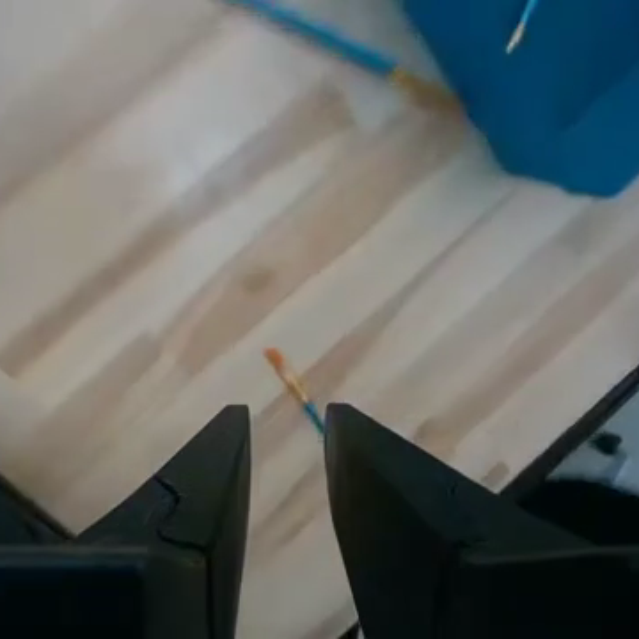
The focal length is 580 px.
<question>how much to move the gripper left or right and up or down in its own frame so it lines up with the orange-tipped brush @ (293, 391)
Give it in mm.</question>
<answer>24 right / 107 down</answer>
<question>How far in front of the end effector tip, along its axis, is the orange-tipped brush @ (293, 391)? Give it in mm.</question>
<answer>230</answer>
